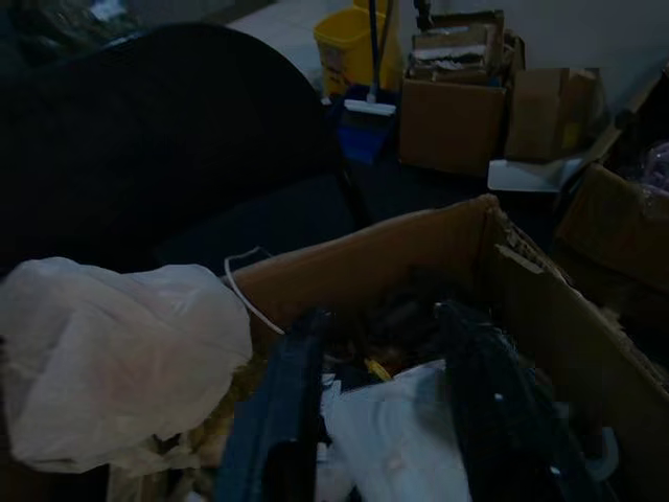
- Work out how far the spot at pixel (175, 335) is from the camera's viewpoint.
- 266 mm
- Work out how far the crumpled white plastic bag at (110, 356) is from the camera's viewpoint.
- 248 mm
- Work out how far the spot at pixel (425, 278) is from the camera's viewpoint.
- 361 mm
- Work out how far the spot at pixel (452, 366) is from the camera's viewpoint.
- 96 mm
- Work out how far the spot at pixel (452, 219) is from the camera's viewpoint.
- 338 mm
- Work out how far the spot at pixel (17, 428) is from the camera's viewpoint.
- 240 mm
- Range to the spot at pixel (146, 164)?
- 368 mm
